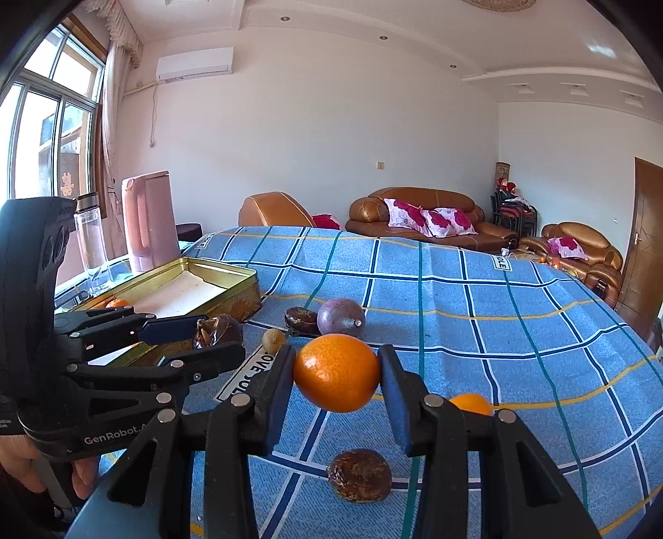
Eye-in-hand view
Operator: How far do you reckon the surface at (272, 144) is from the gold tin at pixel (232, 290)? Use centimetres.
Robot: 245.2 centimeters
Operator: Check if the pink kettle at pixel (147, 220) is closer to camera than the gold tin at pixel (232, 290).
Robot: No
Operator: Which has more distance from the camera: the blue checked cloth at pixel (477, 332) or the brown mottled fruit at pixel (359, 475)?
Robot: The blue checked cloth
Operator: What depth does the camera see the surface at (437, 196) at? Use centimetres.
Robot: 286.6 centimeters
Operator: Which one is farther, camera-wise: the surface at (478, 368) or the surface at (453, 107)?
Robot: The surface at (453, 107)
Operator: Between the surface at (272, 144) and the surface at (506, 368), which is further from where the shot was taken?
Robot: The surface at (272, 144)
